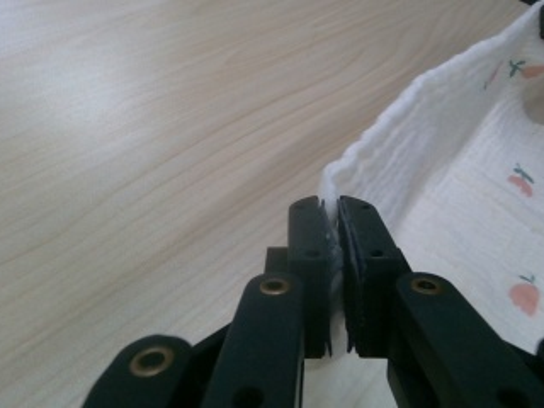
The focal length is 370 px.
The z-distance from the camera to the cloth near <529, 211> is 21.4cm.
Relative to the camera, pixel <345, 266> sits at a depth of 8.8cm.
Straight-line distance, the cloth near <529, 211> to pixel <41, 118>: 28.8cm.
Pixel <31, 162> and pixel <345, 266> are 17.6cm apart.
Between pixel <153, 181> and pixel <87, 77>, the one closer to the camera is pixel <153, 181>.
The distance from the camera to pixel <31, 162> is 19.1cm.
